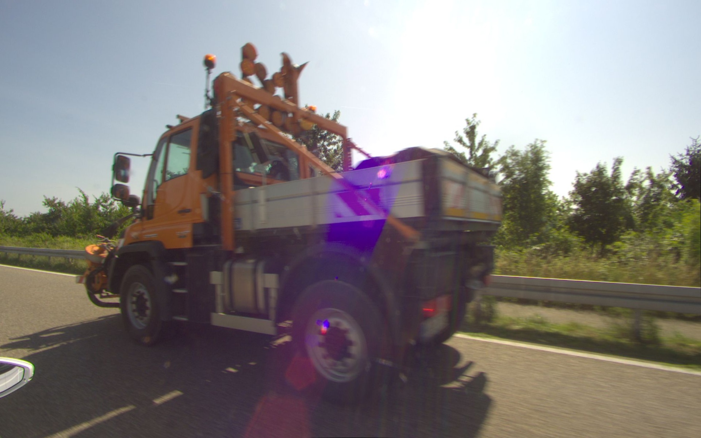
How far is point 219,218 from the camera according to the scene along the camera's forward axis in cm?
399

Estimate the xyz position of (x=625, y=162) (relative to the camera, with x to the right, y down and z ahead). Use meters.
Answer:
(9.37, -2.09, 12.24)

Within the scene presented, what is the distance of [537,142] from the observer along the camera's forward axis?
12608 millimetres

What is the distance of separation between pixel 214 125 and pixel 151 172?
1485mm

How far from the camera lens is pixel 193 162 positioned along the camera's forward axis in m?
4.24

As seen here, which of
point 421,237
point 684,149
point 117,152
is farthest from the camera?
point 684,149

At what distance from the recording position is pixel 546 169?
12.3m

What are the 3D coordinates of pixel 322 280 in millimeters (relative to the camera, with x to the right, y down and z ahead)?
(-320, 596, 4035)

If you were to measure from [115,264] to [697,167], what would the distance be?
94.3 ft

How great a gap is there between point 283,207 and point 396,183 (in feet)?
3.85

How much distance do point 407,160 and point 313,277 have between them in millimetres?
1431

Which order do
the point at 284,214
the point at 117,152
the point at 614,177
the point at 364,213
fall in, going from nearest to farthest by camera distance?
1. the point at 364,213
2. the point at 284,214
3. the point at 117,152
4. the point at 614,177

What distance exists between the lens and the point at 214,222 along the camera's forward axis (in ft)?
13.1

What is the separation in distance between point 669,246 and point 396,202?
338 inches

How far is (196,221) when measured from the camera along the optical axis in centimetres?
418

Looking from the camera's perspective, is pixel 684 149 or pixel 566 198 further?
pixel 684 149

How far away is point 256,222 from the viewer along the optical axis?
3.53 metres

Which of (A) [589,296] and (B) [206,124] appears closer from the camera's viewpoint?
(B) [206,124]

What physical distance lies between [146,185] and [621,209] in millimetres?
14211

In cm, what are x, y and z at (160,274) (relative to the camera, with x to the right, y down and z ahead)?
(-228, 56, 428)

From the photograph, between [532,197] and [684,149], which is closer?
[532,197]

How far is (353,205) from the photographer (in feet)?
9.30

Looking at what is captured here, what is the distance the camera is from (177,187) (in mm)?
4403
